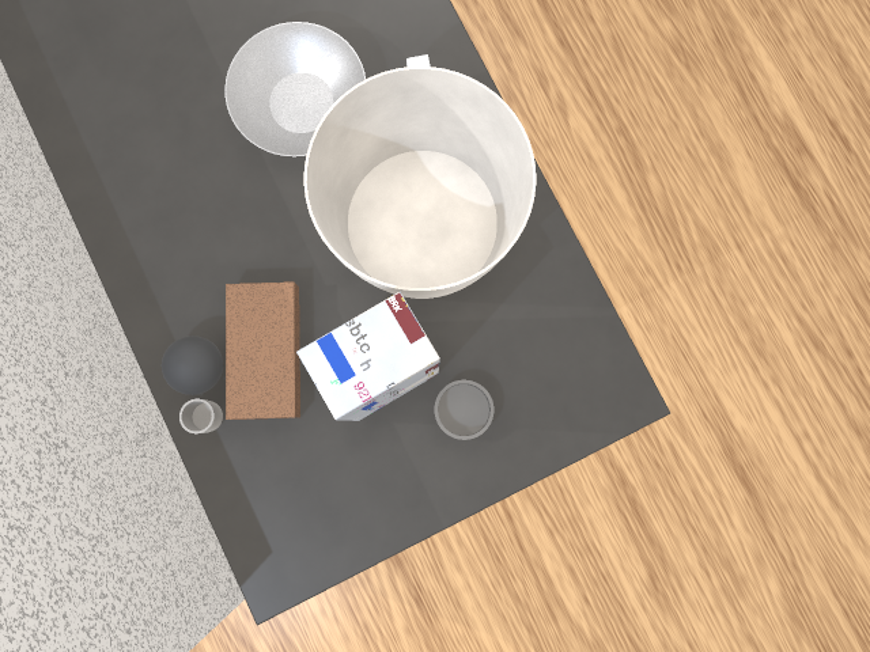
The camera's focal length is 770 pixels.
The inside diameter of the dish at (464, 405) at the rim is 2.3 inches.
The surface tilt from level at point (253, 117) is 41 degrees.
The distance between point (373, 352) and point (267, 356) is 8.7 inches.
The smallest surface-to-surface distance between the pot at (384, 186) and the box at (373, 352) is 0.3 inches.
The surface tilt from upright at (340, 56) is 45 degrees.
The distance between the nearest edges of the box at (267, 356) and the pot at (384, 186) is 2.6 inches.
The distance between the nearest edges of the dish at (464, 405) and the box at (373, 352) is 0.7 inches.
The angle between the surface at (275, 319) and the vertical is 90 degrees.
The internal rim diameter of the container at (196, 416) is 1.3 inches.
